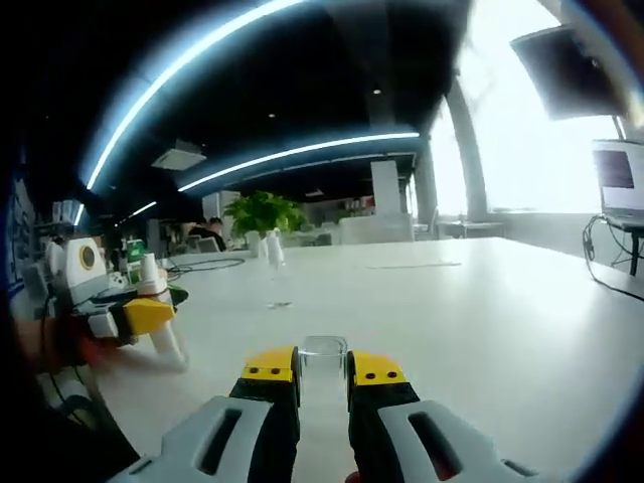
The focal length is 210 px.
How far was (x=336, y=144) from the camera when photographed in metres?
3.855

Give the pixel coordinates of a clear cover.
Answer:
(325, 352)

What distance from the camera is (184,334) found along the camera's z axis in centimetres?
22.3

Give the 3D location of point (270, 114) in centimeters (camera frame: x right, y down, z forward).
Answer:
(-96.4, -209.5, 275.2)

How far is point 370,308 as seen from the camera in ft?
0.987

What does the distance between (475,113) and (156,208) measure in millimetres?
6798

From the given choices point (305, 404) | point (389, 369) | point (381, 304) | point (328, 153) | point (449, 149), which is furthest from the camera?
point (328, 153)

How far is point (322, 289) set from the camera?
0.419 metres

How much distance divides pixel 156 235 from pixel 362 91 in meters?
5.572

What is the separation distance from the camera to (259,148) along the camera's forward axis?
3726 millimetres

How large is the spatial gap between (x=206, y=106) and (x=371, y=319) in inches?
131.70

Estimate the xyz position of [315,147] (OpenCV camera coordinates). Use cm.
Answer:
(-33.2, -202.1, 392.2)

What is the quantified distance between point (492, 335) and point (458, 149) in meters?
3.010

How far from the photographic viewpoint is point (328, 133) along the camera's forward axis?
11.791 ft

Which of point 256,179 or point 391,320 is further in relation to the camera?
point 256,179

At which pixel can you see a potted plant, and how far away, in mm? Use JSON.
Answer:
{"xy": [263, 214], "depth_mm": 883}

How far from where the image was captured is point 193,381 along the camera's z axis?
13.5 cm

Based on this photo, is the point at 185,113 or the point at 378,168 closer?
the point at 185,113

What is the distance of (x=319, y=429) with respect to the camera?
9.9cm
